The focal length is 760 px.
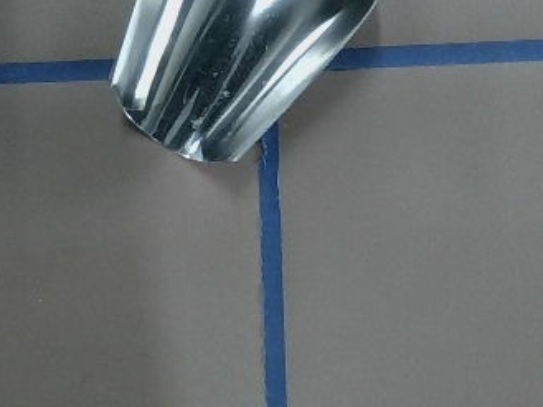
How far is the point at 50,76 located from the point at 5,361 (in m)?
0.141

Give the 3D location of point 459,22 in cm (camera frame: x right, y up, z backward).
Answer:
(8.7, 8.4, -36.2)

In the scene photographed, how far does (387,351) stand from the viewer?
370 millimetres

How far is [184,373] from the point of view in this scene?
368mm

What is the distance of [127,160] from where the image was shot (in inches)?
14.19

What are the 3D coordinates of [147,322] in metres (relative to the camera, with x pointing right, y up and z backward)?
(-0.059, -0.057, -0.366)

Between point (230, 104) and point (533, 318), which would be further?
point (533, 318)

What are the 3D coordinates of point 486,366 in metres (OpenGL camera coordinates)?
(0.099, -0.076, -0.372)

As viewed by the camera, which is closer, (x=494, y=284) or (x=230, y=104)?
(x=230, y=104)

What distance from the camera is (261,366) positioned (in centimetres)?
36.9

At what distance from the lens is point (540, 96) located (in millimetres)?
366

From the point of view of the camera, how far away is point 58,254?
362mm

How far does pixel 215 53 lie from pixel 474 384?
0.196m

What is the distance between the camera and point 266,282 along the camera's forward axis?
0.366 metres

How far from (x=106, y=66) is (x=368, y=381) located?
195mm

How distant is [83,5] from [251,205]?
12.5 cm

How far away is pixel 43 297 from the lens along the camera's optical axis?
36.3cm

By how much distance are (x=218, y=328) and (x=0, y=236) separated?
0.114m

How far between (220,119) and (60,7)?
0.096m

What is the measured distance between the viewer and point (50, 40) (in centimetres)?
35.5
